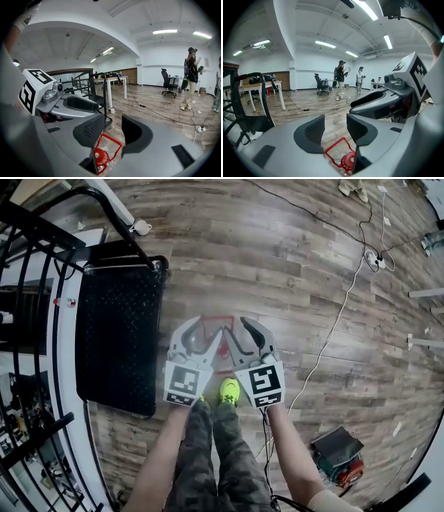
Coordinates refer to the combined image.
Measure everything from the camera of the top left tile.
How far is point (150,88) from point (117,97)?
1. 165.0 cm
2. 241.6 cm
2. 241.6 cm

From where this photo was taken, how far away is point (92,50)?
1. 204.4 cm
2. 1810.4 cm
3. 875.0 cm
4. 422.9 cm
4. 422.9 cm

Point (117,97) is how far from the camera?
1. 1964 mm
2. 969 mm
1. 1964 mm

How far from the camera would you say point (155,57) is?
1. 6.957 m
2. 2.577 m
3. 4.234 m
2. 2.577 m

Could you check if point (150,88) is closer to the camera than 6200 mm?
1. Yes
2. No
1. Yes

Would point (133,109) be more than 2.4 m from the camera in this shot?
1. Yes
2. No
2. No

